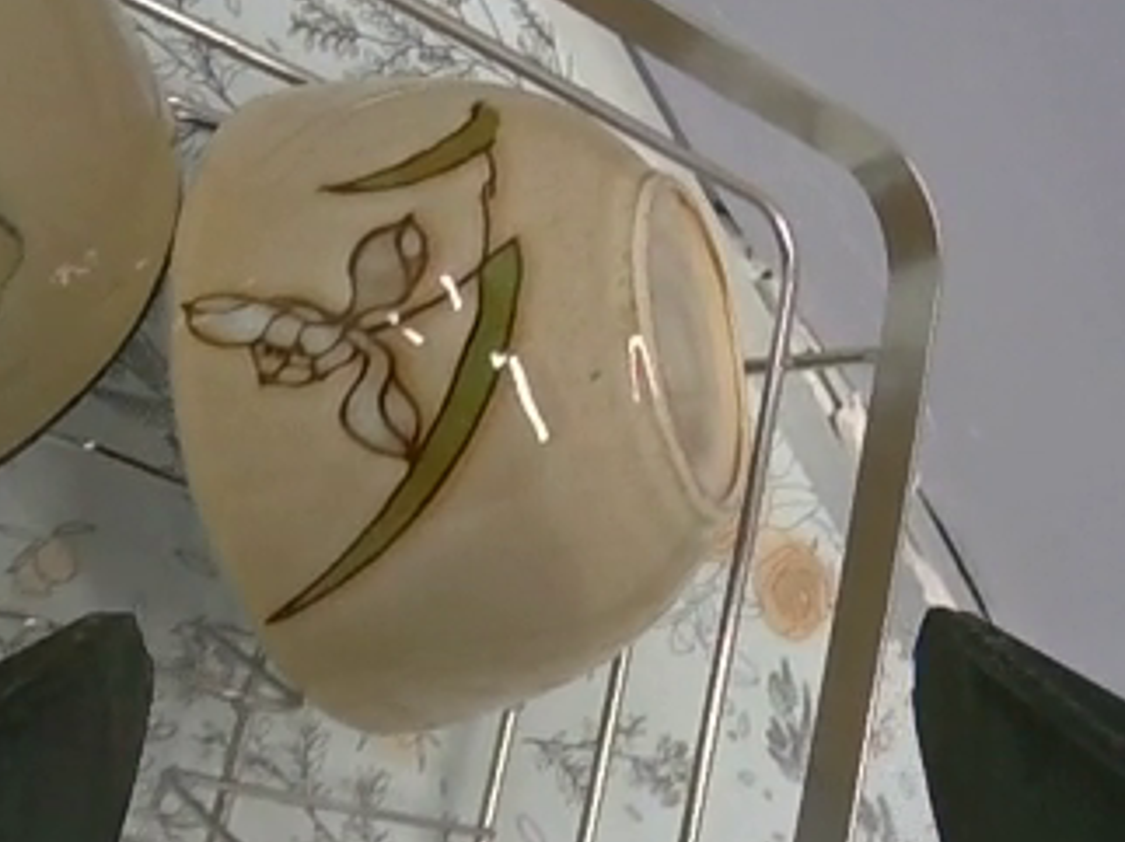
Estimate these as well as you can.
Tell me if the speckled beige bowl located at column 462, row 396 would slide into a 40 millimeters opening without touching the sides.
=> no
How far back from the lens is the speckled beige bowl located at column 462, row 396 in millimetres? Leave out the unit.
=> 195
